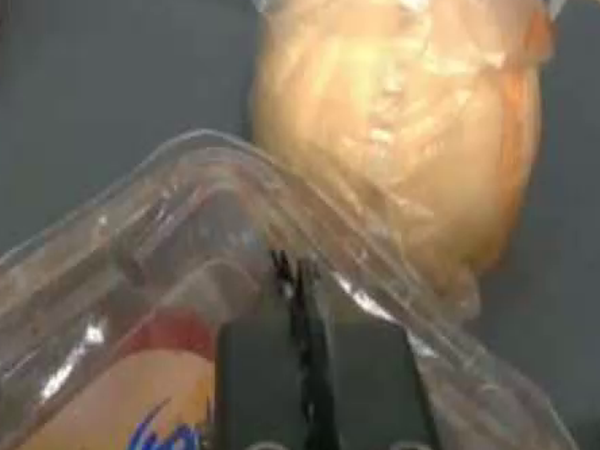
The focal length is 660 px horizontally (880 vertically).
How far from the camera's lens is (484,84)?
158mm

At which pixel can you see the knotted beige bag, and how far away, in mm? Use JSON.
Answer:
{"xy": [395, 100], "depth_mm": 157}

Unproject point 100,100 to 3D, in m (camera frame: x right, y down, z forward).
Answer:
(-0.064, -0.030, 0.210)

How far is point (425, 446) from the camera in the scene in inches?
3.76

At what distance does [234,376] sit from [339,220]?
6.3 cm

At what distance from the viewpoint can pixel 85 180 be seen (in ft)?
0.621

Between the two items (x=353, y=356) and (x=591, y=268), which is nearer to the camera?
(x=353, y=356)

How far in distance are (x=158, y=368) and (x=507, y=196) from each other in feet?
0.298

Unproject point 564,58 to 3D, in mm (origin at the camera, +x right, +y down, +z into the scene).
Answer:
(96, -45, 254)

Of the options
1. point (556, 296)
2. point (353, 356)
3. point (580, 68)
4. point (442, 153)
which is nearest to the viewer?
point (353, 356)

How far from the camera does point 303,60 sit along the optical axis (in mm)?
169

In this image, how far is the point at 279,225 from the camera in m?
0.171

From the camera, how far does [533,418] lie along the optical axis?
0.521ft

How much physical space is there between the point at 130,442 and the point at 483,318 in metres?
0.099

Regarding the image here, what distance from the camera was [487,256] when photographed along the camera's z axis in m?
0.171

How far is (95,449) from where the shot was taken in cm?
12.2

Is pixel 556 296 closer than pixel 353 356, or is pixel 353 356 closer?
pixel 353 356

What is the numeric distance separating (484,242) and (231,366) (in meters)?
0.081
